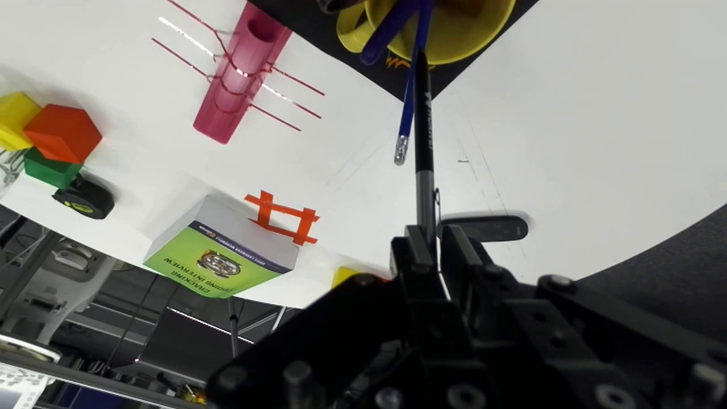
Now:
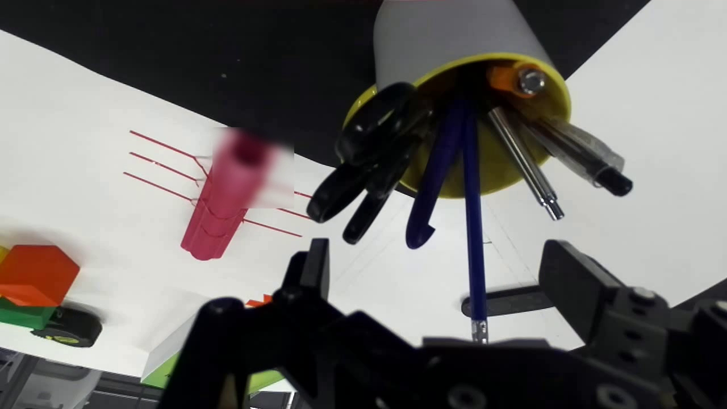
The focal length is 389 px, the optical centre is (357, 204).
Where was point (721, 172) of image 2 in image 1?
[679, 113]
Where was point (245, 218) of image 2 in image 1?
[253, 103]
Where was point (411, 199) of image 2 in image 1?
[401, 105]
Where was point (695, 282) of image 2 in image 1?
[650, 233]
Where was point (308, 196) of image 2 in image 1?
[310, 88]
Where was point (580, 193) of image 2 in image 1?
[551, 118]
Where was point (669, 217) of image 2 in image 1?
[630, 157]
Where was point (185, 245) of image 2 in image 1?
[197, 124]
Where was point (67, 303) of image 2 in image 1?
[86, 174]
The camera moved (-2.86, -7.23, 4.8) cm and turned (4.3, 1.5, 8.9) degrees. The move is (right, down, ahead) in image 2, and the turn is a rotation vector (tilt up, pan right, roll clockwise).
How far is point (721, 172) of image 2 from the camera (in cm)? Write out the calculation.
Match in image 1: (679, 113)
Lens distortion: small
With the camera's turn undone = (679, 113) rotated by (-4.3, -1.5, -8.9) degrees = (642, 99)
Parallax in x = 642 - 721 = -79 px
Pixels from centre = 642 - 357 = 285 px
Depth = (focal length · move right - pixels from centre · move ahead) / parallax = (389 · (-2.86) - 285 · 4.8) / (-79) = (-1112.54 - 1368) / (-79) = -2480.54 / (-79) = 31.4 cm
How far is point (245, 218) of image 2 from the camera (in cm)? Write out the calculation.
Match in image 1: (253, 103)
Lens distortion: small
With the camera's turn undone = (253, 103) rotated by (-4.3, -1.5, -8.9) degrees = (232, 151)
Parallax in y = 151 - 218 = -67 px
Pixels from centre = 151 - 204 = -53 px
Depth = (focal length · move down - pixels from centre · move ahead) / parallax = (389 · (-7.23) - (-53) · 4.8) / (-67) = (-2812.47 - (-254.4)) / (-67) = -2558.07 / (-67) = 38.2 cm
